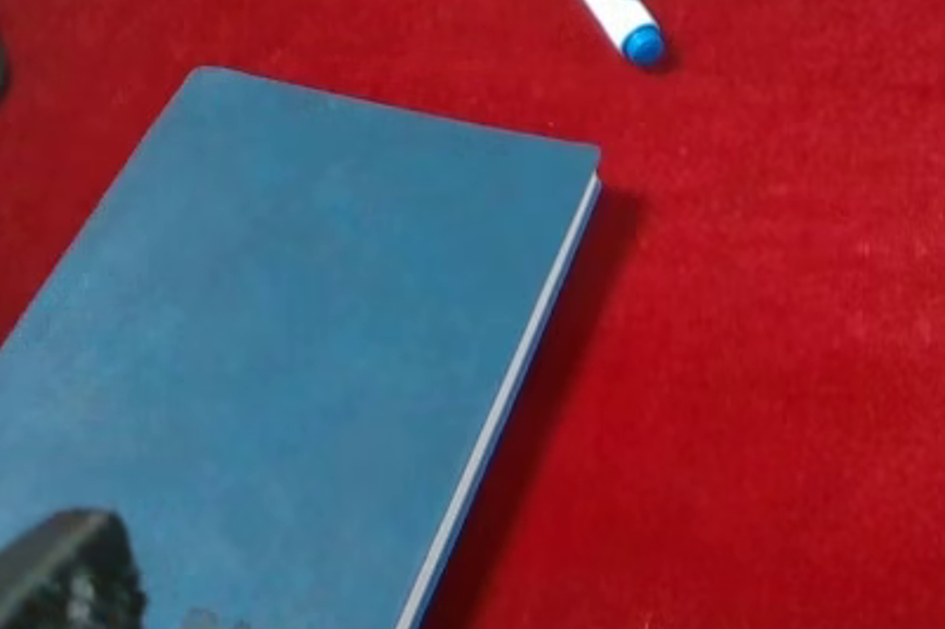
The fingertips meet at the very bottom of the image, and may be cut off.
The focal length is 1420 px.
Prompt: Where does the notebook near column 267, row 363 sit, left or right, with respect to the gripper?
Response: From what I can see, left.

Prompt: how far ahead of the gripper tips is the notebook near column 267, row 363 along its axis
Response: Estimated 282 millimeters.

